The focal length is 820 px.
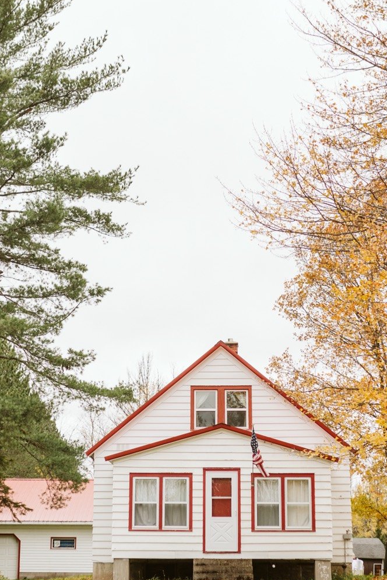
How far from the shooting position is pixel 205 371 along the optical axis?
24386 millimetres

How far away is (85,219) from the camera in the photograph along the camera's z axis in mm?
21323

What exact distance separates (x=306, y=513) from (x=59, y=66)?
44.7ft

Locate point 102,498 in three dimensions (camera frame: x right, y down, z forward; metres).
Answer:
(-2.66, 6.09, 24.00)

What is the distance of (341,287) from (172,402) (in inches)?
329

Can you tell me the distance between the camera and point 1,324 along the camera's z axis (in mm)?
18809

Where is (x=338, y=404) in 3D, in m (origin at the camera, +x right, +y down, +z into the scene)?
(3.06, 2.43, 17.42)

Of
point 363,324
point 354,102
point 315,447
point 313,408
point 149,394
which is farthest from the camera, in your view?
point 149,394

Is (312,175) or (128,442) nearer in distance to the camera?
(312,175)

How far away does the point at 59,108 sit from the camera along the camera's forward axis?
22067mm

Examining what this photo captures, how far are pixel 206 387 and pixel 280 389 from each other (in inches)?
91.4

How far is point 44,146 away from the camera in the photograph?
2109 cm

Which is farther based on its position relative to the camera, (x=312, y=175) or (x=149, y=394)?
(x=149, y=394)

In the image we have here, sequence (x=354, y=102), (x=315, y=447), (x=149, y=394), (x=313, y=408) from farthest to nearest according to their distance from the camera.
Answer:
1. (x=149, y=394)
2. (x=315, y=447)
3. (x=313, y=408)
4. (x=354, y=102)

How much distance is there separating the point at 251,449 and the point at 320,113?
12.5 m

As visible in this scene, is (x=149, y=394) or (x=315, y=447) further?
(x=149, y=394)

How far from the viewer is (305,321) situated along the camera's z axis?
23.2 m

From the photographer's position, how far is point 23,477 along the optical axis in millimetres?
46782

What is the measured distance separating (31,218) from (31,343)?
309cm

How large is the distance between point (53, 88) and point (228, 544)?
42.1ft

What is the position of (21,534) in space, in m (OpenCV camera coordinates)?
(-7.16, 10.15, 34.17)

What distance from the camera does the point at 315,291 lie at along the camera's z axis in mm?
22041

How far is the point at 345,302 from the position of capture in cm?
1192
